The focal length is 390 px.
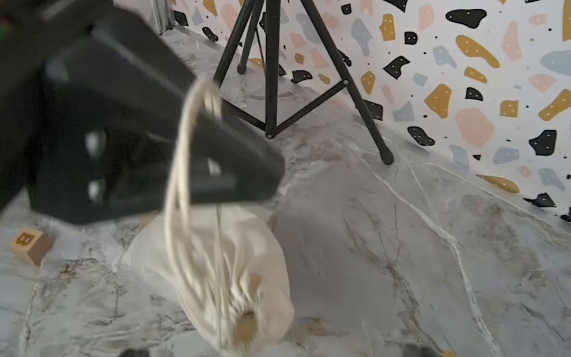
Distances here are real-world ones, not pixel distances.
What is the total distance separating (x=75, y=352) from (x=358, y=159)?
1.447 ft

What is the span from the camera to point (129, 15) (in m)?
0.127

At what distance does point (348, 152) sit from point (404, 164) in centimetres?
9.0

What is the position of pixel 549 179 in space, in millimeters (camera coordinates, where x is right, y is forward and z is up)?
(380, 565, 0)

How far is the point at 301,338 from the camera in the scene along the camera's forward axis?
0.447m

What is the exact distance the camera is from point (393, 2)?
560 mm

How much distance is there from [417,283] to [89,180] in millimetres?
445

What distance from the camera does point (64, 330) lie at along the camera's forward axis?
1.446 feet

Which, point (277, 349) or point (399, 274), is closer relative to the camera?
point (277, 349)

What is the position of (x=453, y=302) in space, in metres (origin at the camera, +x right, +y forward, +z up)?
(0.201, 0.479, -0.136)

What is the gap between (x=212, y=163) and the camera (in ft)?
0.478

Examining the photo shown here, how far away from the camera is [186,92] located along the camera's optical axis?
0.400 feet

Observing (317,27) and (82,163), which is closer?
(82,163)

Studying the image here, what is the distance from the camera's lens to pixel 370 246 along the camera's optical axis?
522 millimetres

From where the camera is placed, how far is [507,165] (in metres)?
0.593

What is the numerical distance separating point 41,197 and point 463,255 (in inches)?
19.98

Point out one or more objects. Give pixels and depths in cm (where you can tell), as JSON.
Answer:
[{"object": "marbled floor", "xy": [513, 282], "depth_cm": 50.0}, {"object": "soil bag", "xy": [214, 275]}]

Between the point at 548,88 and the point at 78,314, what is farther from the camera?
the point at 548,88
